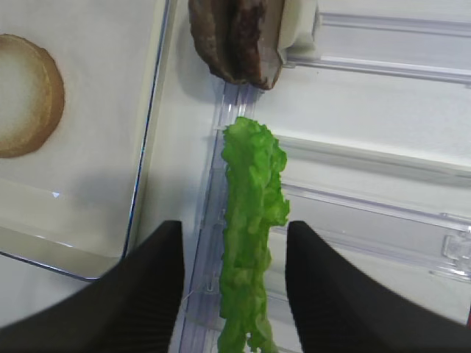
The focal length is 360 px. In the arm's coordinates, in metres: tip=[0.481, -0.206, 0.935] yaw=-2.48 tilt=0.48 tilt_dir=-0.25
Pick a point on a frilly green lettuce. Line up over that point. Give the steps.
Frilly green lettuce: pixel (254, 221)
Going straight down, the gripper lands at: (254, 226)
Offset right in the image: about 0.000 m
Offset up in the image: about 0.002 m
Image right, in the arm's axes = (cos(yaw), sin(yaw)) = (cos(-2.48), sin(-2.48)) = (-0.789, -0.614)
Image up, in the arm's axes = (-sin(yaw), cos(yaw)) = (0.614, -0.789)
Move = offset right * image right + offset up * image up = 0.000 * (-0.789, -0.614) + 0.002 * (0.614, -0.789) = (0.001, -0.002) m
Target = tip + move = (0.481, -0.206) + (0.001, -0.002) = (0.482, -0.208) m
Distance to move = sqrt(0.001^2 + (-0.002)^2) = 0.002 m
Lined up before the move (within 0.02 m)? 0.002 < 0.02, so yes
